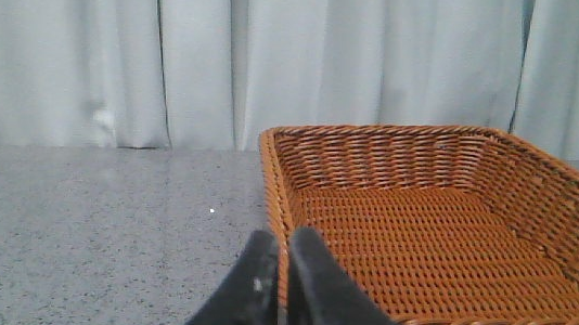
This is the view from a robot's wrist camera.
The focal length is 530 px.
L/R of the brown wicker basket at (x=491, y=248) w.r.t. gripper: right
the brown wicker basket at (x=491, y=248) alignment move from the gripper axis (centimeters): right 15.9 / down 14.2
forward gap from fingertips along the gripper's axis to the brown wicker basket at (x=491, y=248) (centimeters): 24.5
